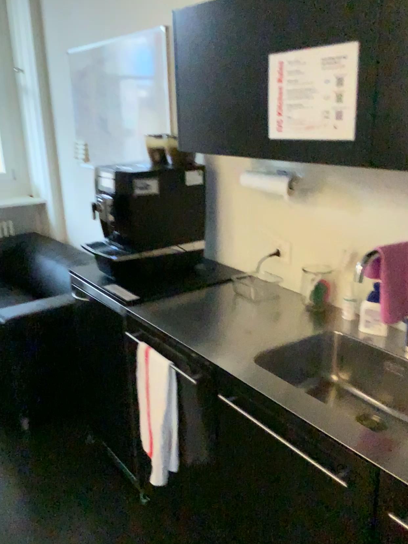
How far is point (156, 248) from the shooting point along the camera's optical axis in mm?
2189

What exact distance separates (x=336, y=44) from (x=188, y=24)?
656 millimetres

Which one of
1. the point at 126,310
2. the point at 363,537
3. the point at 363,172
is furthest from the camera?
the point at 126,310

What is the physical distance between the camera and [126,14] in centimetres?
277

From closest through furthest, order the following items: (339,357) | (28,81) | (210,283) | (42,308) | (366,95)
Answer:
(366,95), (339,357), (210,283), (42,308), (28,81)

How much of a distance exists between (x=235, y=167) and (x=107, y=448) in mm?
1458

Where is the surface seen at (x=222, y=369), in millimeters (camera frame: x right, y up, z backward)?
(54, -276, -1479)

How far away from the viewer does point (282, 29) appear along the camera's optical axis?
1.38 metres

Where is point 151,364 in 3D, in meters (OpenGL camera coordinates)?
(-0.17, -0.30, -1.72)

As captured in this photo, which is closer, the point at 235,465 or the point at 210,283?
the point at 235,465

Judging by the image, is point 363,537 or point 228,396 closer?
point 363,537

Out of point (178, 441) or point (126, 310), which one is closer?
point (178, 441)

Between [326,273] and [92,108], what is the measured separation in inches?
82.0

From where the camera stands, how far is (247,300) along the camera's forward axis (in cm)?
201

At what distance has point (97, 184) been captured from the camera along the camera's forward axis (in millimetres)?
3375

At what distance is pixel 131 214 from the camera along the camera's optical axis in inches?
85.6

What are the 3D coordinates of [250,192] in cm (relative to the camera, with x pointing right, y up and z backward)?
(19, 33, -215)

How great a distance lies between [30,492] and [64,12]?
9.39 feet

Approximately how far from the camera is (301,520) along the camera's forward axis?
127 cm

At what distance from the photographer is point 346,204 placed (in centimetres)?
176

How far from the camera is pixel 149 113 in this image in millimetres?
2701

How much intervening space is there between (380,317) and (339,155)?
53cm

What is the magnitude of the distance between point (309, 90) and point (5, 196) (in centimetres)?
358
